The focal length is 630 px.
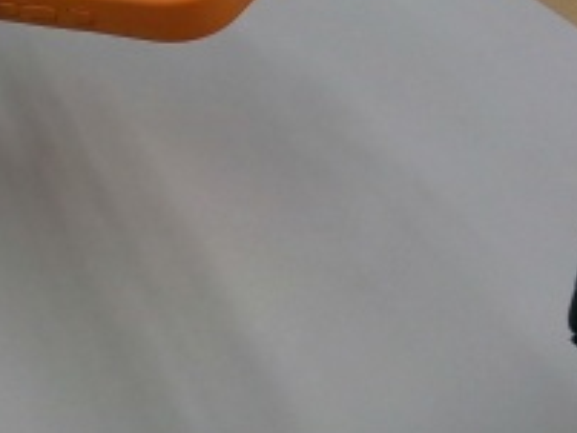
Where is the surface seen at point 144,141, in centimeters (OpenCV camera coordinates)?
(-6.7, -3.5, 28.4)

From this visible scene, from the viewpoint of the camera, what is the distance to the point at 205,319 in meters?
0.231

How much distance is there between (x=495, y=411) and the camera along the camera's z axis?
23.5 centimetres

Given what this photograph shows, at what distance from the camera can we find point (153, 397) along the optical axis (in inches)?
8.16

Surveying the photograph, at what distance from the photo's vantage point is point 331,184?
0.292 meters

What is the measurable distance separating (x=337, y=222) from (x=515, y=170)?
0.358 ft

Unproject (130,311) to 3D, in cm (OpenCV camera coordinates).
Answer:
(-5.8, 3.5, 22.5)

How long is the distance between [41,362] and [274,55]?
217mm

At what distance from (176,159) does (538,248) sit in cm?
16.7

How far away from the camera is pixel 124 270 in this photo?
0.236 meters

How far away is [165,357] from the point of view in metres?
0.217

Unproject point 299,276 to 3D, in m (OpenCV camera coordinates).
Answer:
(0.004, 0.024, 0.254)

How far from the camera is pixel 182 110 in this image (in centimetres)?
30.4

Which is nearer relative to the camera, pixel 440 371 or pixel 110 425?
pixel 110 425

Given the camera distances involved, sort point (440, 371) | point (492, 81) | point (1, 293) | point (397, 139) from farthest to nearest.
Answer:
point (492, 81)
point (397, 139)
point (440, 371)
point (1, 293)

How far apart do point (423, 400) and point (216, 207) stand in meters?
0.110

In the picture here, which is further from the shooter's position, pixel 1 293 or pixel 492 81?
pixel 492 81

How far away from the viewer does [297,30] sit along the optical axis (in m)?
0.375

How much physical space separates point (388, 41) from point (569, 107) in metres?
0.110

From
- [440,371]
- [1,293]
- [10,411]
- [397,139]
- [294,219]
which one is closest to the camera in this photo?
[10,411]

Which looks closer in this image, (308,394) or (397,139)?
(308,394)

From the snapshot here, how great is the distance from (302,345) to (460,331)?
65 mm

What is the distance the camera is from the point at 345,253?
0.268 m
